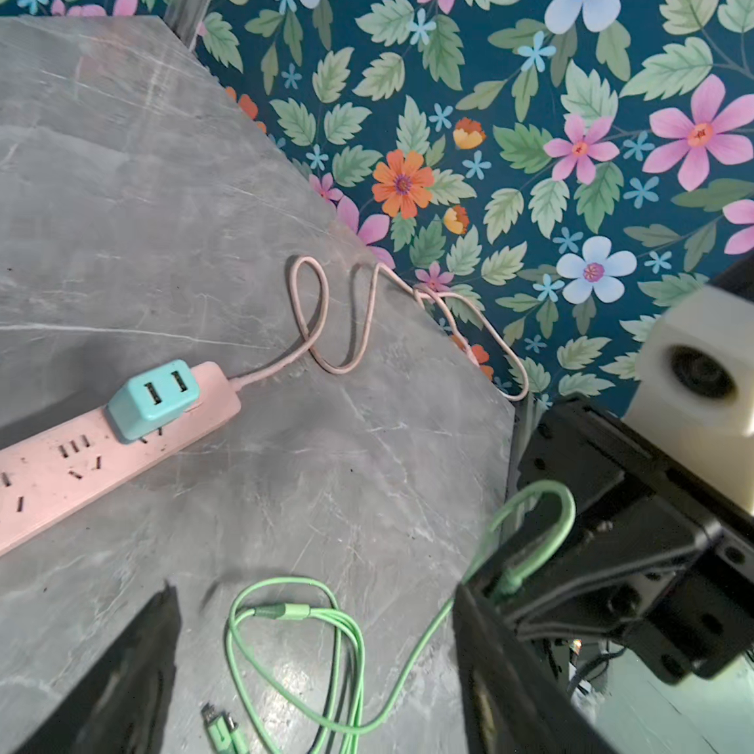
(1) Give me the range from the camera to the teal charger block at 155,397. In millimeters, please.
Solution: 251 millimeters
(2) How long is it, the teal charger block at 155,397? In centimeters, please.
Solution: 5.3 centimeters
